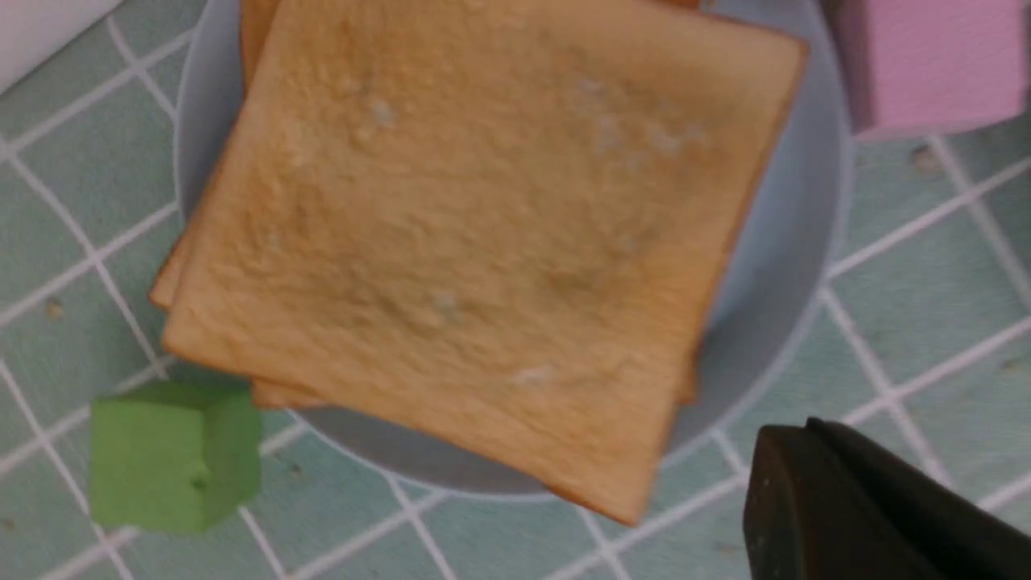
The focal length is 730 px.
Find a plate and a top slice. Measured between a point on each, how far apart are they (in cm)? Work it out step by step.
Plate: at (763, 307), depth ≈ 21.6 cm
Top slice: at (495, 158), depth ≈ 17.8 cm
Gap across the image ≈ 8.7 cm
Depth gap = 21.6 - 17.8 = 3.8 cm
Straight-line distance = √(gap across the image² + depth gap²) = √(8.7² + 3.8²) = 9.5 cm
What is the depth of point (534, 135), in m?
0.18
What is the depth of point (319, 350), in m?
0.17
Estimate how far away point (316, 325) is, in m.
0.18
